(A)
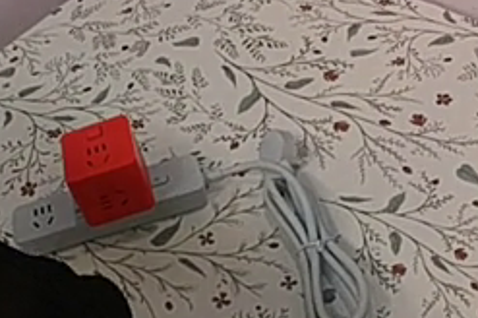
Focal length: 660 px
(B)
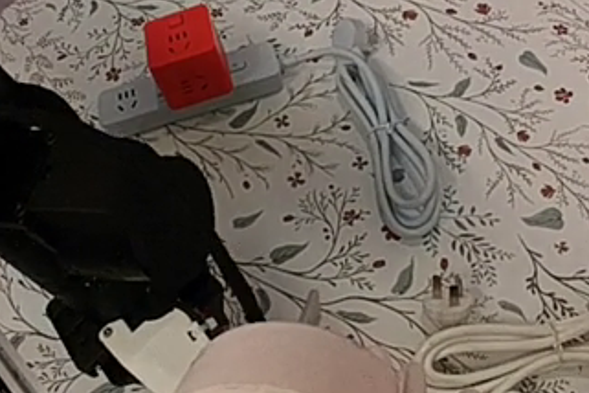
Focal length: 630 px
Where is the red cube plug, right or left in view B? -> Left.
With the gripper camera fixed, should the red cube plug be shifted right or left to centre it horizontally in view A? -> Right.
